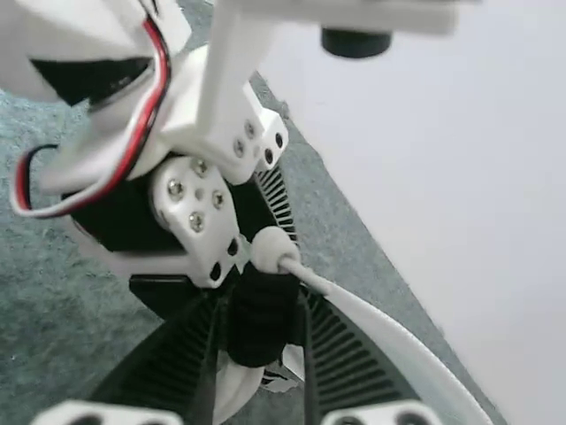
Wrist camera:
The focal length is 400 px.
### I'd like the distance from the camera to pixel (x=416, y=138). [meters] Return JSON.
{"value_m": 0.508}

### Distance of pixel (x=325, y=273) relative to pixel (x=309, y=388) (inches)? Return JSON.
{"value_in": 13.6}

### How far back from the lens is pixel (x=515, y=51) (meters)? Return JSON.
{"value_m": 0.442}

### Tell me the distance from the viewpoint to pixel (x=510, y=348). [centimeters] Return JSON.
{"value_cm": 45.5}

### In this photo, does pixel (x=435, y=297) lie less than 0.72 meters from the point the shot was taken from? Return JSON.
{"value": true}

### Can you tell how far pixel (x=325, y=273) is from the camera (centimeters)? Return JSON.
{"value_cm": 43.1}

